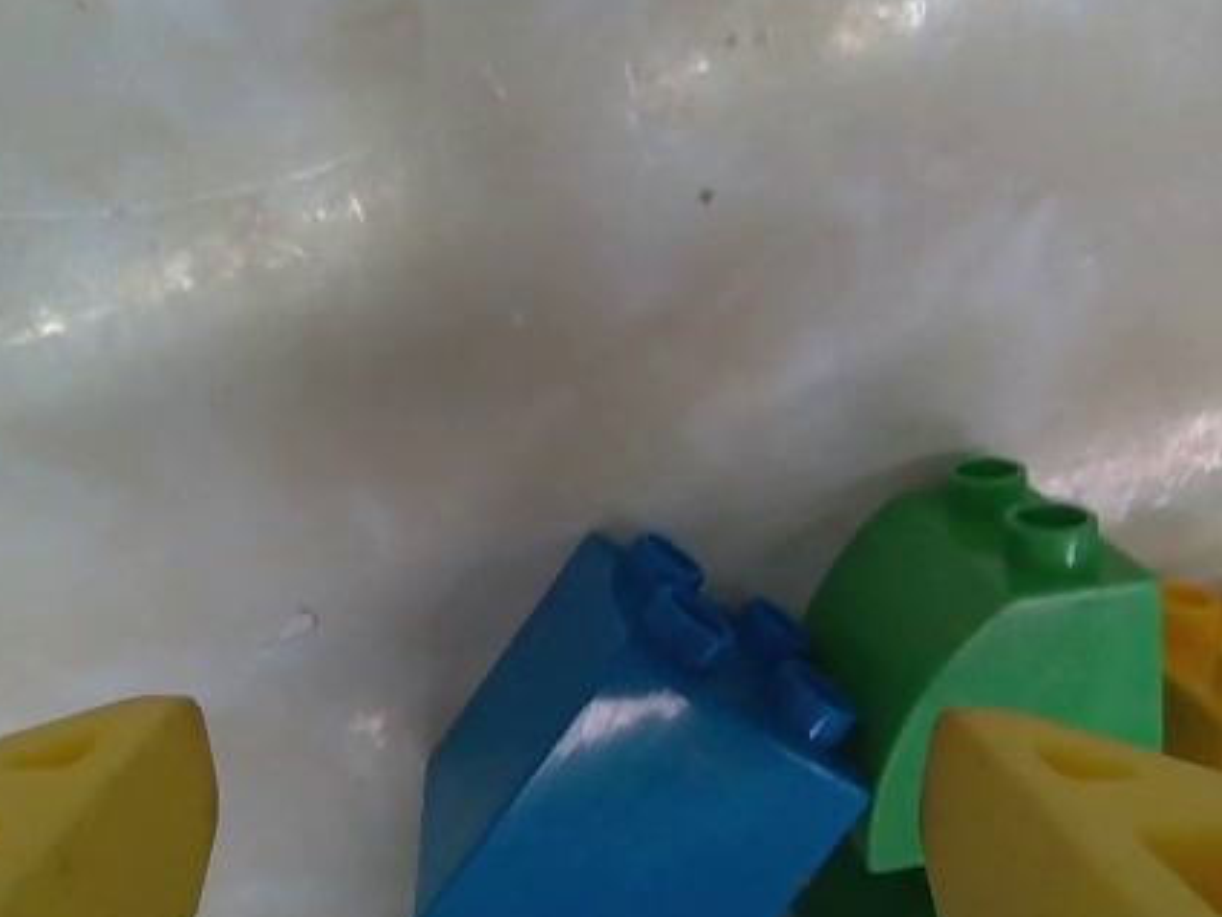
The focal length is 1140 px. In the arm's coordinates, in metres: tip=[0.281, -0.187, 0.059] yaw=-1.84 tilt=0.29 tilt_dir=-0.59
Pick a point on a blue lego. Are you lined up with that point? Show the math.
Blue lego: pixel (638, 785)
Spot straight below the gripper: (534, 563)
Error right in the image ≈ 0.009 m
Error up in the image ≈ -0.013 m
Image right, in the arm's axes = (cos(yaw), sin(yaw)) = (cos(-1.84), sin(-1.84)) = (-0.266, -0.964)
Image up, in the arm's axes = (-sin(yaw), cos(yaw)) = (0.964, -0.266)
Move = error right · image right + error up · image up = 0.009 · (-0.266, -0.964) + (-0.013) · (0.964, -0.266) = (-0.015, -0.005) m
Goal = tip + move = (0.281, -0.187) + (-0.015, -0.005) = (0.266, -0.192) m
Length of the move = √((-0.015)² + (-0.005)²) = 0.016 m
Lined up (within 0.02 m)? 0.016 < 0.02, so yes
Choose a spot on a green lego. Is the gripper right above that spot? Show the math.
Green lego: pixel (989, 630)
Spot straight below the gripper: (534, 563)
Error right in the image ≈ 0.044 m
Error up in the image ≈ 0.003 m
Image right, in the arm's axes = (cos(yaw), sin(yaw)) = (cos(-1.84), sin(-1.84)) = (-0.266, -0.964)
Image up, in the arm's axes = (-sin(yaw), cos(yaw)) = (0.964, -0.266)
Move = error right · image right + error up · image up = 0.044 · (-0.266, -0.964) + 0.003 · (0.964, -0.266) = (-0.009, -0.043) m
Goal = tip + move = (0.281, -0.187) + (-0.009, -0.043) = (0.272, -0.230) m
Length of the move = √((-0.009)² + (-0.043)²) = 0.044 m
Lined up (within 0.02 m)? 0.044 ≥ 0.02, so no
